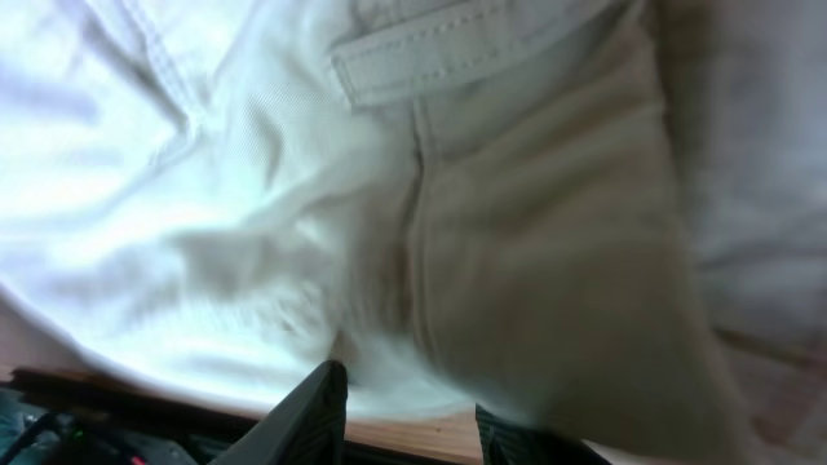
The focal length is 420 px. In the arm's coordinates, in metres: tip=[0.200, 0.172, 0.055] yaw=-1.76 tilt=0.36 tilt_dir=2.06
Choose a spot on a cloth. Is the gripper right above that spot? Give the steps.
Cloth: pixel (352, 181)
Where the gripper would land: (453, 252)
Gap right in the image ≈ -0.040 m
Gap up in the image ≈ 0.010 m
Image right, in the arm's axes = (cos(yaw), sin(yaw)) = (cos(-1.76), sin(-1.76)) = (-0.188, -0.982)
Image up, in the arm's axes = (-sin(yaw), cos(yaw)) = (0.982, -0.188)
Move = gap right × image right + gap up × image up = -0.040 × (-0.188, -0.982) + 0.010 × (0.982, -0.188) = (0.017, 0.037) m
Goal = tip + move = (0.200, 0.172) + (0.017, 0.037) = (0.217, 0.209) m
Distance to move = √(0.017² + 0.037²) = 0.041 m
Lined up (within 0.02 m)? 0.041 ≥ 0.02, so no
